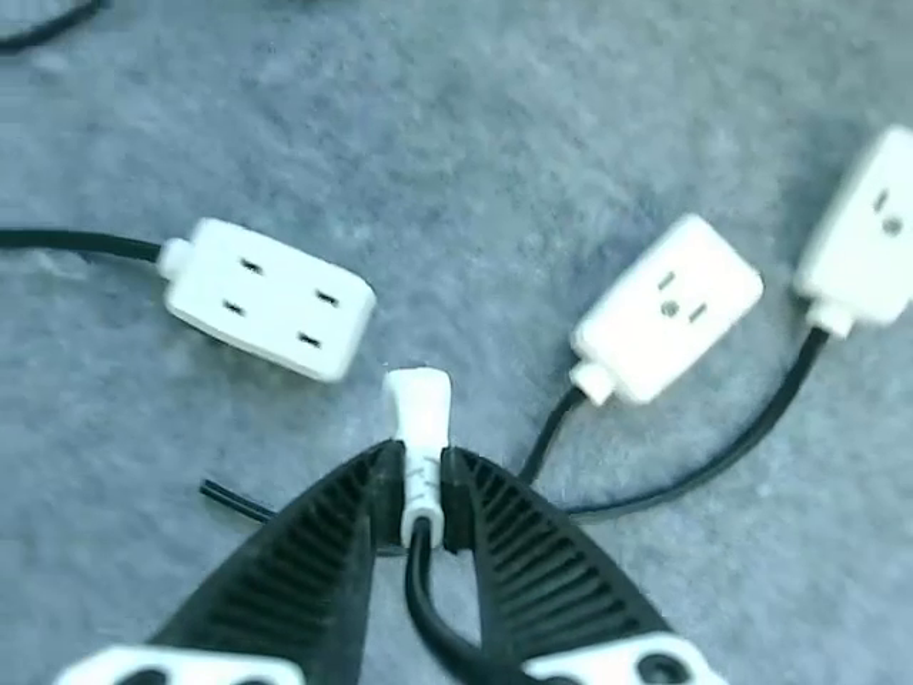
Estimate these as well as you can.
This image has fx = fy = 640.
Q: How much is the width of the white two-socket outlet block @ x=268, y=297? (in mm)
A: 30 mm
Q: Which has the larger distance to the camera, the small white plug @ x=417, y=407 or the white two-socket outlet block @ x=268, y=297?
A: the white two-socket outlet block
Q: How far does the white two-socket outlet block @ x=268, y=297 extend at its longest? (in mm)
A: 59 mm
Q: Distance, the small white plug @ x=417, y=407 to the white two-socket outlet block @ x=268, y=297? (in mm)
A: 59 mm
